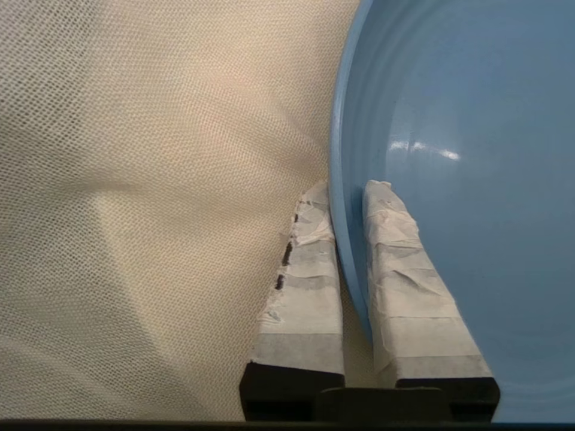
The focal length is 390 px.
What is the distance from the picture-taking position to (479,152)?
188mm

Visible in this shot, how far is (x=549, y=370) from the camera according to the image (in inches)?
7.28

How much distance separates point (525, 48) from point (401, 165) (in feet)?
0.281

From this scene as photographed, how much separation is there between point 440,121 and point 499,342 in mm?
116

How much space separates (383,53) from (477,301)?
129mm

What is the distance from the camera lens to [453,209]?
7.39 inches

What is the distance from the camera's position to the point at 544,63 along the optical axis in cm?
18.4

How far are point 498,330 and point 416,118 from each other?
11.6 cm

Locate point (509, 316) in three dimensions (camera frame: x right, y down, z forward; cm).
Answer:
(11.5, 5.2, 19.2)

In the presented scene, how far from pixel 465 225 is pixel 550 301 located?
6.5 centimetres

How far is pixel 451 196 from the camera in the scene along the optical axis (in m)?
0.187

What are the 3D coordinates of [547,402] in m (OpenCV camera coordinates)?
(0.126, 0.091, 0.177)

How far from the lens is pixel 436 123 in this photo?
0.182 meters

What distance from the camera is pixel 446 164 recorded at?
0.609 ft

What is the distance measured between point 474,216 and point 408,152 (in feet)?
0.163

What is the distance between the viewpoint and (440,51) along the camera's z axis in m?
0.174

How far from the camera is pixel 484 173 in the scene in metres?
0.190

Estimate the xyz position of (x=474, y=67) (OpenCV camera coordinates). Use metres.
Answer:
(0.089, -0.071, 0.180)
